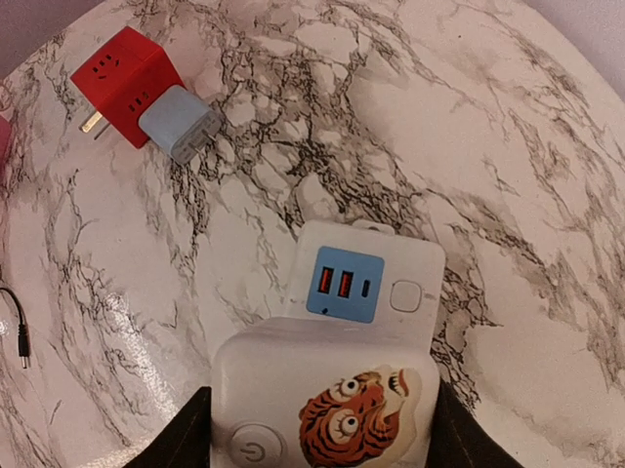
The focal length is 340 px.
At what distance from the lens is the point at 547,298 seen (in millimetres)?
181

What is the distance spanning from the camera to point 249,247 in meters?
0.205

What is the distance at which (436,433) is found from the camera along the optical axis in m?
0.075

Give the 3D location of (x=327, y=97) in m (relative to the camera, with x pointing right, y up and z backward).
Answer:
(0.017, 0.097, -0.230)

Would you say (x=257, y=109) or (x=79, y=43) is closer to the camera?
(x=257, y=109)

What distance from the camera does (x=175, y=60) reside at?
25.4 cm

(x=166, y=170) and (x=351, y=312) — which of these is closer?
(x=351, y=312)

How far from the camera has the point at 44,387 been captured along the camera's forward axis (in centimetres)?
18.7

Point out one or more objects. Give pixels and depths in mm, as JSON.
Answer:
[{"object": "white plug", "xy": [322, 400], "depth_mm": 71}]

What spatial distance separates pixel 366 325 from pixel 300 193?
9.4 centimetres

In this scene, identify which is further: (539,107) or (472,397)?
(539,107)

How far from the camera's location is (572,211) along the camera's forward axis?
19.5 cm

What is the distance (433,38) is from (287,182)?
0.183 metres

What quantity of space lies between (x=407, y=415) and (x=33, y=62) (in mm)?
492

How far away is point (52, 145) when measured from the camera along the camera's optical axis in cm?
24.4

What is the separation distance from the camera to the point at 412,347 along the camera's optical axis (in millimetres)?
75

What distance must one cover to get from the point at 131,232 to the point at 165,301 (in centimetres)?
5.6

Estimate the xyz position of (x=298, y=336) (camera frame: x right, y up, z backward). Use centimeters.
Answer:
(-0.2, -2.5, -7.8)
